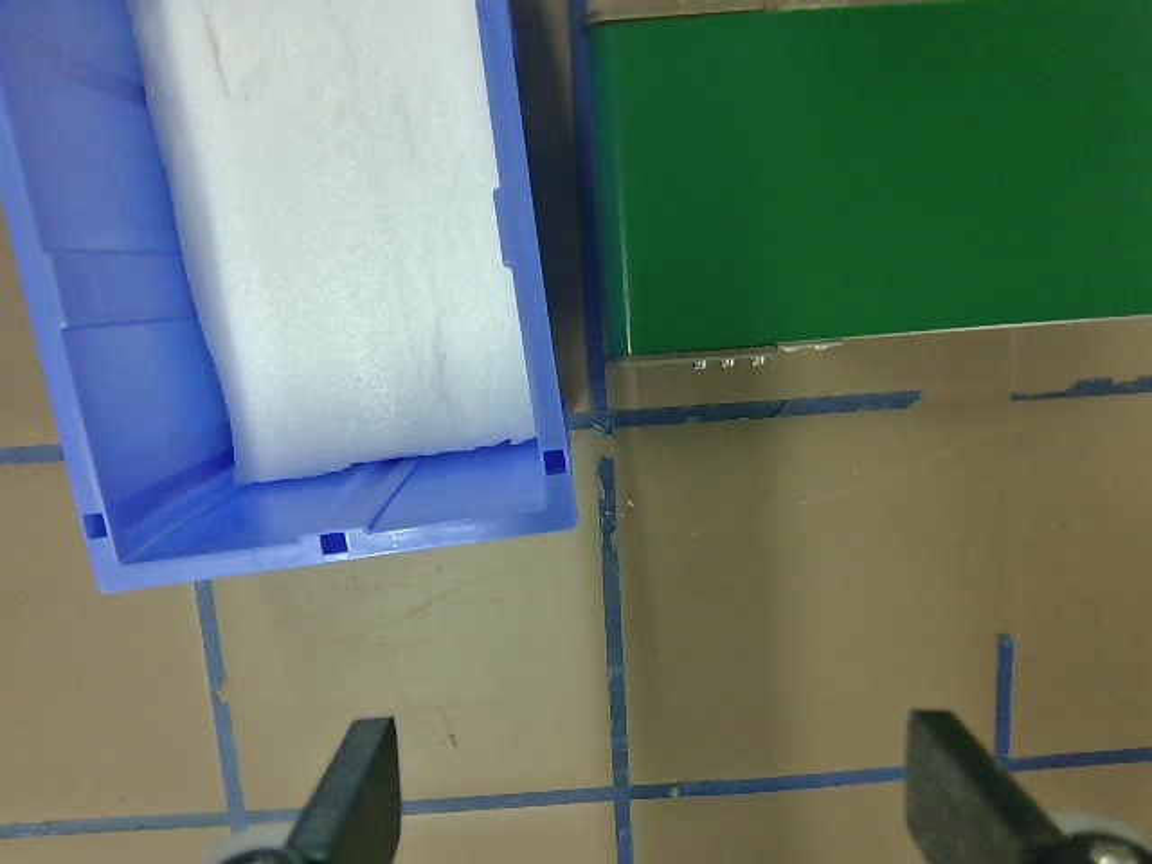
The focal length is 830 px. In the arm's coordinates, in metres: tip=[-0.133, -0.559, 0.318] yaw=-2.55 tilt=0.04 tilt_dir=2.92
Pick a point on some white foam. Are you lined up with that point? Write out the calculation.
White foam: pixel (326, 126)
Going straight down, the gripper lands at: (589, 453)
Offset right in the picture ≈ -0.129 m
Offset up in the picture ≈ 0.175 m
Picture right, in the arm's axes = (cos(yaw), sin(yaw)) = (cos(-2.55), sin(-2.55)) = (-0.830, -0.558)
Picture up, in the arm's axes = (-sin(yaw), cos(yaw)) = (0.558, -0.830)
Move = offset right × picture right + offset up × picture up = -0.129 × (-0.830, -0.558) + 0.175 × (0.558, -0.830) = (0.205, -0.073) m
Target = tip + move = (-0.133, -0.559) + (0.205, -0.073) = (0.072, -0.632) m
Length of the move = √(0.205² + (-0.073)²) = 0.218 m
Lined up (within 0.02 m)? 0.218 ≥ 0.02, so no
